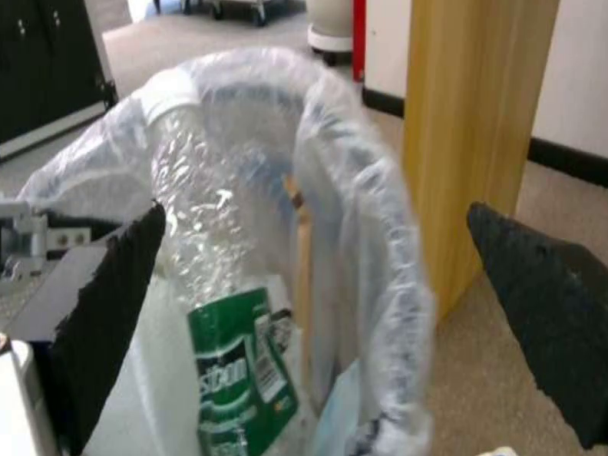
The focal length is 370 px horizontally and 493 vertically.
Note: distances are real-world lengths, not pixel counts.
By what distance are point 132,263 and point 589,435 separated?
0.366 feet

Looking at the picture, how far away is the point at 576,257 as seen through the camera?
0.095 meters

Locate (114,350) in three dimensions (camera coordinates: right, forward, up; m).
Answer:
(-0.044, 0.086, -0.021)

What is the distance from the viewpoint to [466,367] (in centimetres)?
53.7

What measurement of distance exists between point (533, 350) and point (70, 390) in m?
0.111

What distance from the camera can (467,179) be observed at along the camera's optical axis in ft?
1.555

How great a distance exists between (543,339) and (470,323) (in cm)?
53.4

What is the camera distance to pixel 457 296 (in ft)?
1.953

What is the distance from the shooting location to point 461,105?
410 mm

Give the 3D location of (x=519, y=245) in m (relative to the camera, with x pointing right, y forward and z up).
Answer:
(0.060, 0.106, -0.004)

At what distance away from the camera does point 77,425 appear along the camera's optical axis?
71 mm

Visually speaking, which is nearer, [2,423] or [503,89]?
[2,423]

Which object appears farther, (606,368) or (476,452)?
(476,452)

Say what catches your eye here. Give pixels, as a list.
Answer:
- green-label plastic bottle [242, 374]
- bin [365, 236]
- wooden stick [300, 272]

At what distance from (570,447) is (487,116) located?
31.3cm

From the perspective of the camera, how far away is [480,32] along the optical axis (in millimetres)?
387

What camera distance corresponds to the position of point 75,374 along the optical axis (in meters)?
0.070
